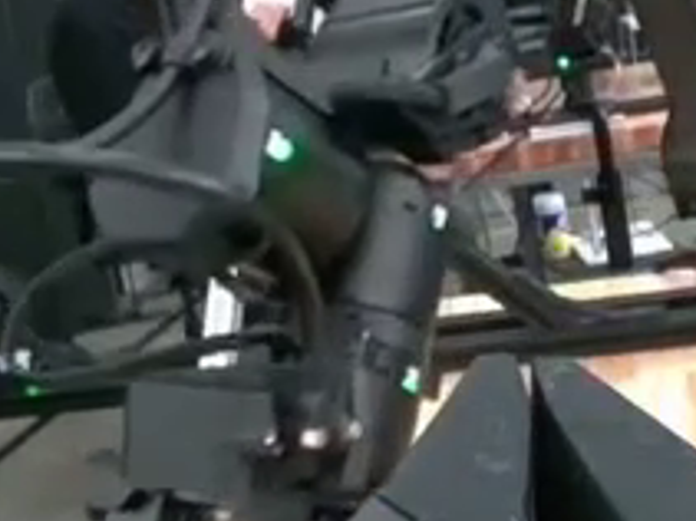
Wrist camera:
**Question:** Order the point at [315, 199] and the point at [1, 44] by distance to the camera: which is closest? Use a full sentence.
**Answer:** For the point at [315, 199] versus the point at [1, 44], closer to the camera is the point at [315, 199].

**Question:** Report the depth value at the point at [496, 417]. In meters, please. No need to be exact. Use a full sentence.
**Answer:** Measured from the camera, the point at [496, 417] is 0.09 m away.

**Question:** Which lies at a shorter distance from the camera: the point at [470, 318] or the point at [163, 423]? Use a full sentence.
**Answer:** Of the point at [470, 318] and the point at [163, 423], the shallower in depth is the point at [163, 423].

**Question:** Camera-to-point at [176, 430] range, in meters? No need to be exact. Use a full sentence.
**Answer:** The point at [176, 430] appears at a camera distance of 0.37 m.

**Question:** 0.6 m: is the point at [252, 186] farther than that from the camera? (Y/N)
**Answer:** N.

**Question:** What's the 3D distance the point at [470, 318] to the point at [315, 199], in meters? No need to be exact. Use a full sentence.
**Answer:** The point at [470, 318] and the point at [315, 199] sit about 0.45 m from each other.

